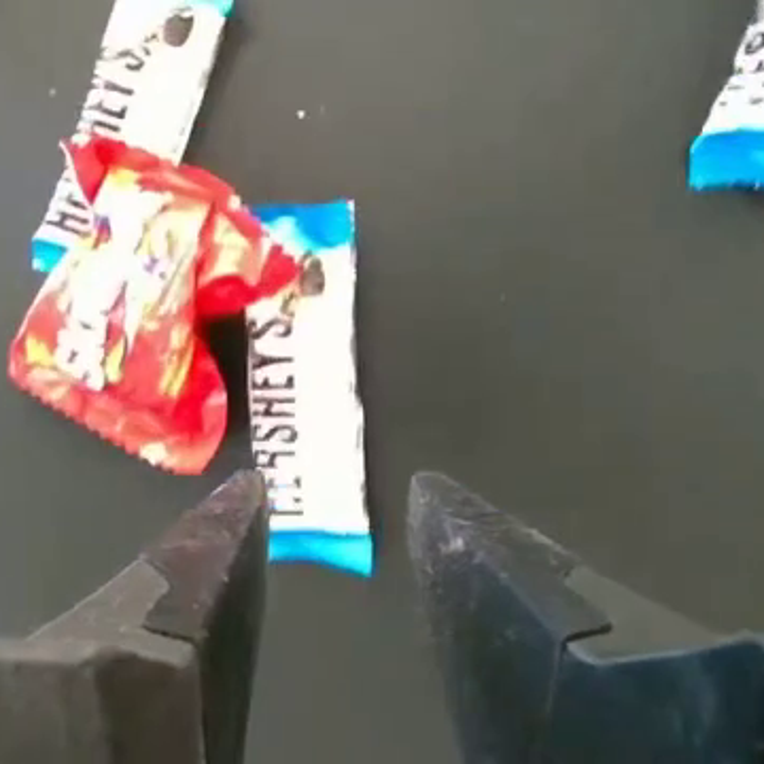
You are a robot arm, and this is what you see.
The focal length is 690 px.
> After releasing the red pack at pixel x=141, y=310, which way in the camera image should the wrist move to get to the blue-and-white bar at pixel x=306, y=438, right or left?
right
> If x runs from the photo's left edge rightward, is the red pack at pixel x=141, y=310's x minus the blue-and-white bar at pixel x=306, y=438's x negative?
yes
